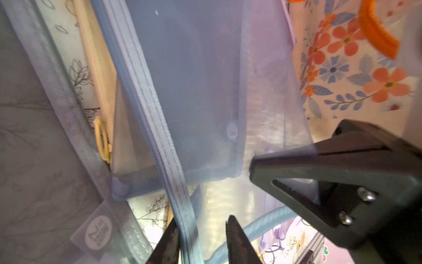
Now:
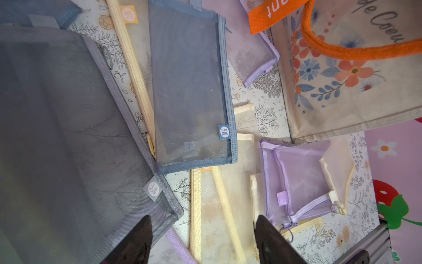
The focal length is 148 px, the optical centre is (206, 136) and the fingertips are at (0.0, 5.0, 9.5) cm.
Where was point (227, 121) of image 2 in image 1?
[237, 117]
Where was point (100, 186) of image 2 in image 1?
out of view
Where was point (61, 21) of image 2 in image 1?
out of view
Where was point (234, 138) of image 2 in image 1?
[243, 140]
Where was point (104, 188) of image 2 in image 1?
out of view
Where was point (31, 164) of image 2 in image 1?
out of view
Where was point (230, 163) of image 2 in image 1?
[232, 177]
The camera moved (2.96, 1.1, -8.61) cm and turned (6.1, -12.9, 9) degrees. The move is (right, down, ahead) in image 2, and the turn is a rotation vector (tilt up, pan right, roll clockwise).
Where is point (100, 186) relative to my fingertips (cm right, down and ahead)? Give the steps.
In image 1: out of view, so can't triangulate
Depth ≈ 16.4 cm
Right of the camera ≈ -11.7 cm
Down from the camera ≈ 5.1 cm
Offset = (right, down, depth) − fingertips = (-11.7, 5.1, 16.4) − (0.0, 5.0, 9.5) = (-11.7, 0.1, 6.9) cm
Between the fingers? no
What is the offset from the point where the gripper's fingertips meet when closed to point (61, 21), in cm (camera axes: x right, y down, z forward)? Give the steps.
In image 1: out of view, so can't triangulate
Depth ≈ 16.7 cm
Right of the camera ≈ -16.4 cm
Down from the camera ≈ -12.2 cm
Offset = (right, down, depth) − fingertips = (-16.4, -12.2, 16.7) − (0.0, 5.0, 9.5) = (-16.4, -17.2, 7.2) cm
Between the fingers? no
